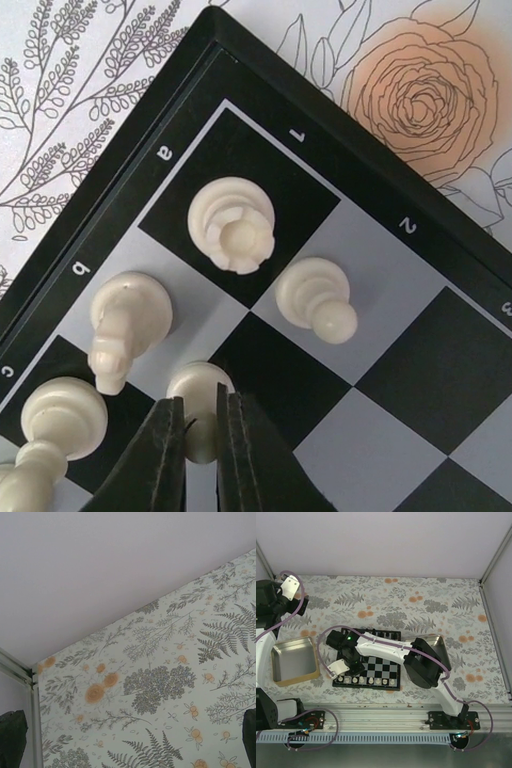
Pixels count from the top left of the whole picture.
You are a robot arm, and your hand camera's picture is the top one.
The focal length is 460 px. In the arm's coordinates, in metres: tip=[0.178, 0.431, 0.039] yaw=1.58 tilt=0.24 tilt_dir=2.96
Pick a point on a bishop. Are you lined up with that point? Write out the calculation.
Bishop: at (55, 423)
Where the gripper would land: (208, 422)
Gap right in the image ≈ -0.033 m
Gap up in the image ≈ -0.001 m
Image right, in the arm's axes = (cos(yaw), sin(yaw)) = (cos(1.58), sin(1.58)) = (-0.009, 1.000)
Image up, in the arm's axes = (-sin(yaw), cos(yaw)) = (-1.000, -0.009)
Move = gap right × image right + gap up × image up = -0.033 × (-0.009, 1.000) + (-0.001) × (-1.000, -0.009) = (0.001, -0.033) m
Target = tip + move = (0.178, 0.431) + (0.001, -0.033) = (0.179, 0.398) m
Distance to move = √(0.001² + (-0.033)²) = 0.033 m
Lined up (within 0.02 m)? 0.033 ≥ 0.02, so no
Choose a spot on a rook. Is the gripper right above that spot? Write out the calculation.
Rook: at (232, 224)
Where the gripper would land: (208, 422)
Gap right in the image ≈ 0.004 m
Gap up in the image ≈ 0.044 m
Image right, in the arm's axes = (cos(yaw), sin(yaw)) = (cos(1.58), sin(1.58)) = (-0.009, 1.000)
Image up, in the arm's axes = (-sin(yaw), cos(yaw)) = (-1.000, -0.009)
Move = gap right × image right + gap up × image up = 0.004 × (-0.009, 1.000) + 0.044 × (-1.000, -0.009) = (-0.044, 0.004) m
Target = tip + move = (0.178, 0.431) + (-0.044, 0.004) = (0.134, 0.435) m
Distance to move = √((-0.044)² + 0.004²) = 0.044 m
Lined up (within 0.02 m)? 0.044 ≥ 0.02, so no
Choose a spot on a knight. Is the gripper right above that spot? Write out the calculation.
Knight: at (124, 320)
Where the gripper would land: (208, 422)
Gap right in the image ≈ -0.014 m
Gap up in the image ≈ 0.028 m
Image right, in the arm's axes = (cos(yaw), sin(yaw)) = (cos(1.58), sin(1.58)) = (-0.009, 1.000)
Image up, in the arm's axes = (-sin(yaw), cos(yaw)) = (-1.000, -0.009)
Move = gap right × image right + gap up × image up = -0.014 × (-0.009, 1.000) + 0.028 × (-1.000, -0.009) = (-0.028, -0.014) m
Target = tip + move = (0.178, 0.431) + (-0.028, -0.014) = (0.150, 0.417) m
Distance to move = √((-0.028)² + (-0.014)²) = 0.031 m
Lined up (within 0.02 m)? 0.031 ≥ 0.02, so no
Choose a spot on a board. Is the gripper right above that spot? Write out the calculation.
Board: at (449, 362)
Where the gripper would land: (208, 422)
Gap right in the image ≈ 0.057 m
Gap up in the image ≈ 0.006 m
Image right, in the arm's axes = (cos(yaw), sin(yaw)) = (cos(1.58), sin(1.58)) = (-0.009, 1.000)
Image up, in the arm's axes = (-sin(yaw), cos(yaw)) = (-1.000, -0.009)
Move = gap right × image right + gap up × image up = 0.057 × (-0.009, 1.000) + 0.006 × (-1.000, -0.009) = (-0.007, 0.057) m
Target = tip + move = (0.178, 0.431) + (-0.007, 0.057) = (0.171, 0.488) m
Distance to move = √((-0.007)² + 0.057²) = 0.057 m
Lined up (within 0.02 m)? 0.057 ≥ 0.02, so no
